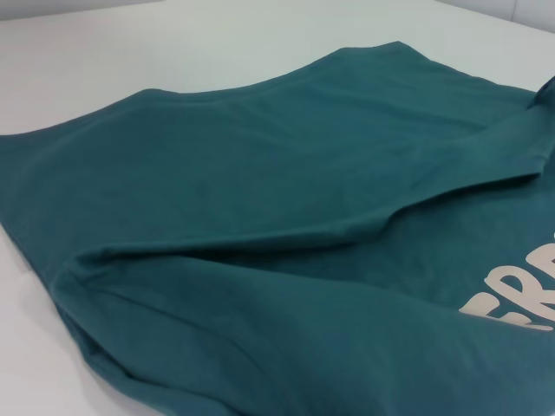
Find the distance between the surface at (115, 302) and the surface at (186, 67). I need it in mm. No need to be exact. Just the number.
383
Estimate depth: the surface at (153, 186). I need it in mm. No need to be exact. Just the number.
378
The surface at (250, 16) or the surface at (115, 302): which one is farther away from the camera?
surface at (250, 16)
Compute the depth of the surface at (425, 258) in camera coordinates. I need it in mm. No need to be exact. Just the number.
319
Report the depth value at the surface at (129, 116). I need it in mm. No need to be exact. Just the number.
471
Depth estimate for the surface at (186, 67), please. I need it in mm. No need to be exact. Just the number.
598
